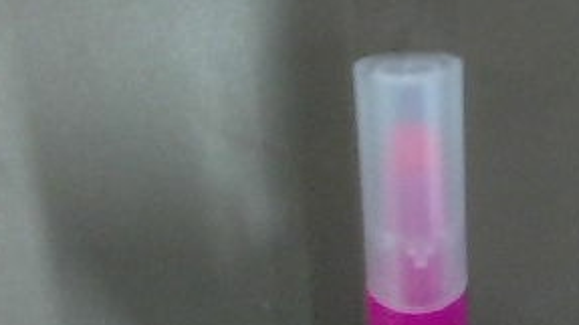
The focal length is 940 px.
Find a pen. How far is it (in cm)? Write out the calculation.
Position in the image: (406, 91)
Edge pixels: (369, 310), (467, 307)
Size in pixels = sqrt((467 - 369)**2 + (310 - 307)**2) = 98 px
Actual size ~ 1.5 cm
Depth = focal length * actual size / size in pixels = 940 * 1.5 / 98 = 14.4 cm
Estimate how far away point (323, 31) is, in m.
0.139
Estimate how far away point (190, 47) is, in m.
0.139
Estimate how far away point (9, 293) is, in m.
0.147
